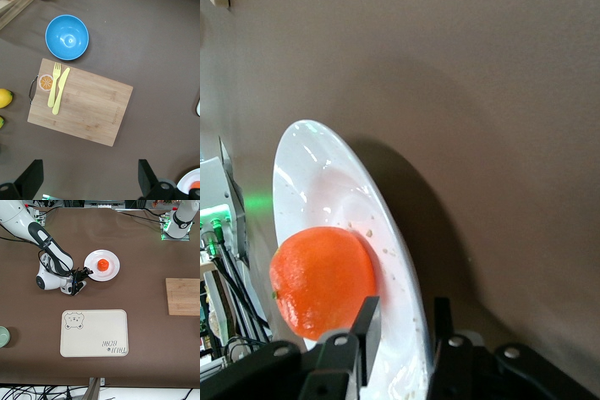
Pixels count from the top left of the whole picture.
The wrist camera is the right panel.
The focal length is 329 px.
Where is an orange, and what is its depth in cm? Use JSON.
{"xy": [321, 277], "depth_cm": 19.3}
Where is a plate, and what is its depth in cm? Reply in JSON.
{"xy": [326, 189], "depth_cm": 23.2}
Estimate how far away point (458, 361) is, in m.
0.104
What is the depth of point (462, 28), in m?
0.131
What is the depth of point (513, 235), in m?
0.130
